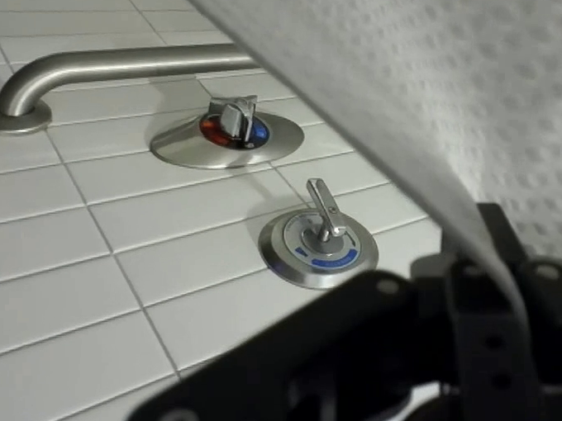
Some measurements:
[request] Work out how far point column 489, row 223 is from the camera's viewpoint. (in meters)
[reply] The depth is 0.147 m.
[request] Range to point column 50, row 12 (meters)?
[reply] Depth: 0.965 m.
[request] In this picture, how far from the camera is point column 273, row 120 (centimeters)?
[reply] About 84.0 cm from the camera.
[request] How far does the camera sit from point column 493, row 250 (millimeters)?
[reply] 134 mm.
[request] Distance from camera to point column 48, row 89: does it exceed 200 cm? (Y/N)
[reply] N.
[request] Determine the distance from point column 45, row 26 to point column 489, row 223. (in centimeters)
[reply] Approximately 91.8 cm.
